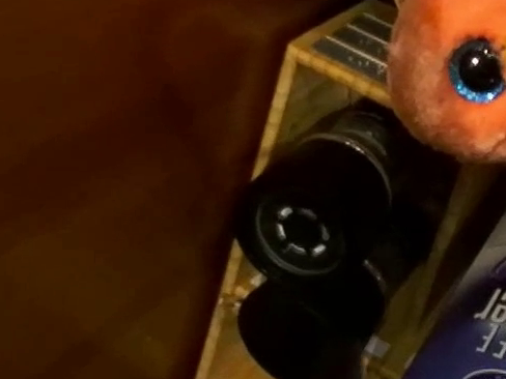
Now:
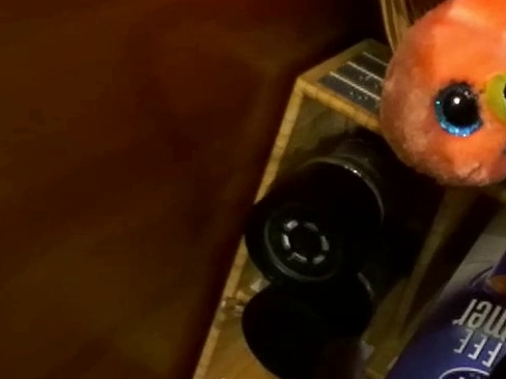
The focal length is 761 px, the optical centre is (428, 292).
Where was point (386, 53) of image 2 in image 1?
[391, 13]
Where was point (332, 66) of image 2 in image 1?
[328, 30]
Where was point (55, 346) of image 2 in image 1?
[22, 363]
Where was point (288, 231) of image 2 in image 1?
[282, 220]
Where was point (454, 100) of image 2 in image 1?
[472, 61]
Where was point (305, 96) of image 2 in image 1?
[298, 65]
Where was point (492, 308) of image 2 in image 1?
out of view
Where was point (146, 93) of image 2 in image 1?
[104, 65]
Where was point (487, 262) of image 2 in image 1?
out of view
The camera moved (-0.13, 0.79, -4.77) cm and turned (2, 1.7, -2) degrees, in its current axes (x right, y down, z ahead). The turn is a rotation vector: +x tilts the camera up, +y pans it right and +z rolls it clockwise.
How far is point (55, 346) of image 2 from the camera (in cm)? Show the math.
Same point in image 1: (22, 363)
Lens distortion: small
With the camera's turn undone = (22, 363) rotated by (-2, -1.7, 2) degrees = (-12, 376)
Parallax in x = -12 - 55 = -67 px
Pixels from centre = -12 - 428 = -440 px
Depth = (focal length * move right - pixels from centre * move ahead) / parallax = (761 * (-0.13) - (-440) * (-4.77)) / (-67) = (-98.93 - 2098.8) / (-67) = -2197.73 / (-67) = 32.8 cm
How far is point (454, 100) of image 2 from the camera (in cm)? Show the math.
Same point in image 1: (472, 61)
Lens distortion: small
With the camera's turn undone = (472, 61) rotated by (-2, -1.7, 2) degrees = (457, 91)
Parallax in y = 91 - 100 = -9 px, too small to triangulate
Estimated depth: about 31.6 cm
